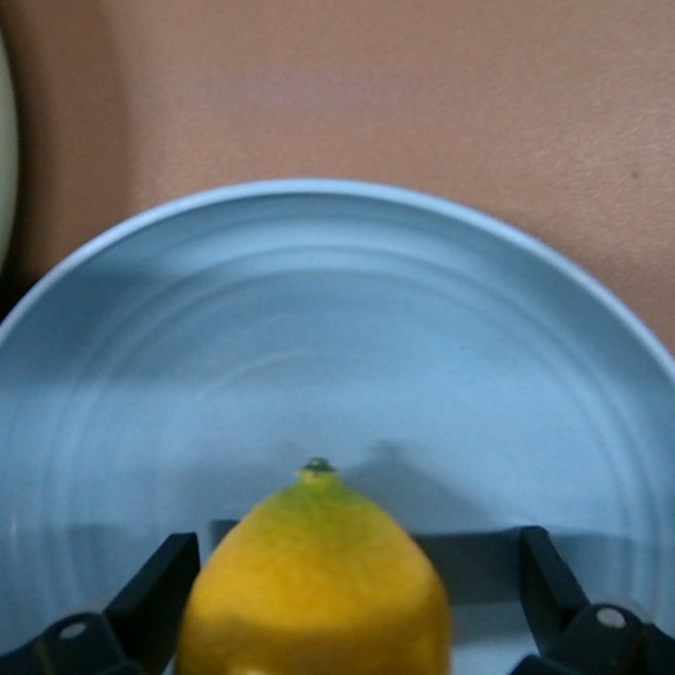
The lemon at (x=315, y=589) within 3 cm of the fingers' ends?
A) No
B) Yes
A
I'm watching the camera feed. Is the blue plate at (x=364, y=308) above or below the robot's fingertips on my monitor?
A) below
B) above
B
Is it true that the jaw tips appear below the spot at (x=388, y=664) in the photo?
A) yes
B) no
B
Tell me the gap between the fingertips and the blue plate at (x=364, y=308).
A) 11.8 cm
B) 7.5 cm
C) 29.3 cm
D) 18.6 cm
B
